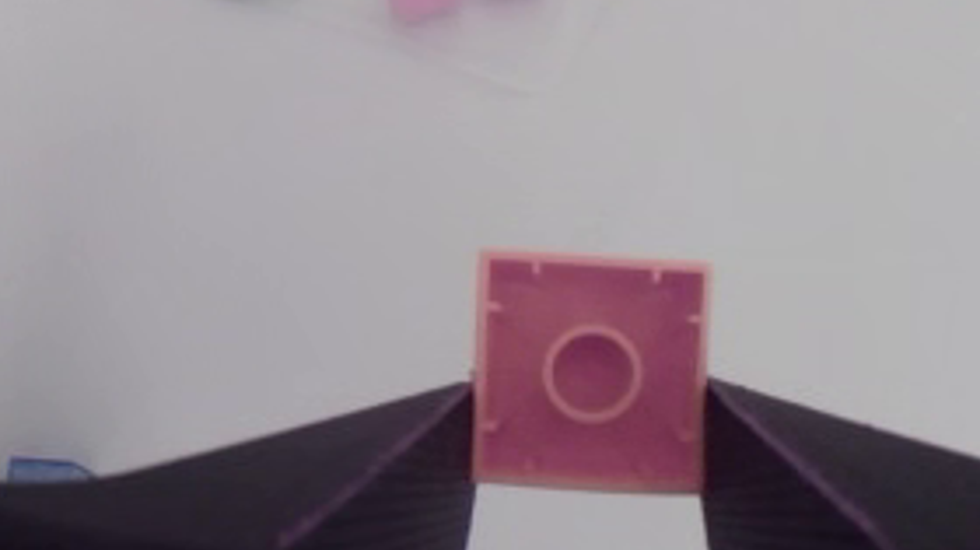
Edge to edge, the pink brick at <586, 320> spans 2.9 centimeters.
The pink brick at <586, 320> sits 10.1 centimeters from the camera.
